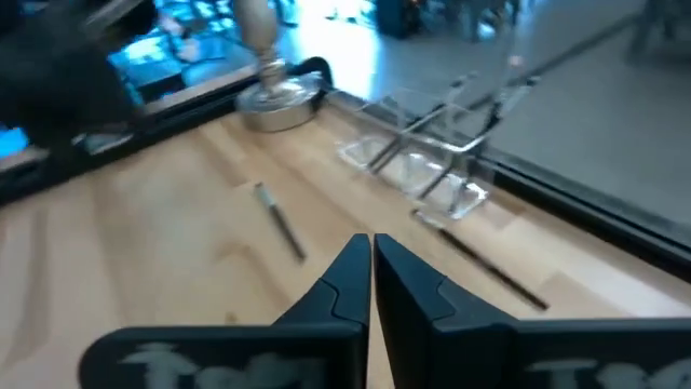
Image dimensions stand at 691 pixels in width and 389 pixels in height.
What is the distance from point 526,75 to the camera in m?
2.371

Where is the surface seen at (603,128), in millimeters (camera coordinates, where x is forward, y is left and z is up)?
(1784, -1331, 322)

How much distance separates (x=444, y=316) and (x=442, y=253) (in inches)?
10.03

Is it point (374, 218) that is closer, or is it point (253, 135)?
point (374, 218)

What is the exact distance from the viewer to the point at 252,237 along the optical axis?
1.152 feet

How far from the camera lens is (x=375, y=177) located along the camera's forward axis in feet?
1.298

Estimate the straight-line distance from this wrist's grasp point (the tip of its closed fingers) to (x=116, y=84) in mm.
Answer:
177

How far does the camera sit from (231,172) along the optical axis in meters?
0.445

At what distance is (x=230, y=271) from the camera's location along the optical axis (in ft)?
1.051

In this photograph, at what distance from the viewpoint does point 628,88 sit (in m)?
2.038

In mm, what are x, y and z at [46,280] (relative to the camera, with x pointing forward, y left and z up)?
(343, 293, -88)

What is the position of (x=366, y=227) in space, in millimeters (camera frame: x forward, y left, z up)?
(339, -22, -35)

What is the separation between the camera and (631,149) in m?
1.627

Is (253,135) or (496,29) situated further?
(496,29)

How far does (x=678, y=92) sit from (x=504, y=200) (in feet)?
7.840

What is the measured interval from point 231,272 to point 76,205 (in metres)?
0.268

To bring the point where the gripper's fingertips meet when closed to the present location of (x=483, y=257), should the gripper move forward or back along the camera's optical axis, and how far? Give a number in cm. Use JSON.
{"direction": "forward", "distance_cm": 18.2}

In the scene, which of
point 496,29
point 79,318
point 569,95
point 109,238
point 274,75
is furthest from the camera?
point 496,29

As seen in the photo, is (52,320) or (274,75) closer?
(52,320)

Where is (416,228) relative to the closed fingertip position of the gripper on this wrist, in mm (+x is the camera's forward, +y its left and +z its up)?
(221, -58, -17)

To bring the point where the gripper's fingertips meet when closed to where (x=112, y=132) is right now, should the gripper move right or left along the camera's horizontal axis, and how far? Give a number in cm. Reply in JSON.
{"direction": "left", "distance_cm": 14.9}

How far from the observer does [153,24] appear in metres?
0.269

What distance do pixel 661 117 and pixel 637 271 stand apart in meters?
2.112

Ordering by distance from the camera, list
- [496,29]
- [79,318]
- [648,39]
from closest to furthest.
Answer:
[79,318]
[648,39]
[496,29]

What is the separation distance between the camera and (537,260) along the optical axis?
0.930 feet

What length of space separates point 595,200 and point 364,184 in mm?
216

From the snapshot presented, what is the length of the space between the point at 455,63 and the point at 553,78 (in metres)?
0.702
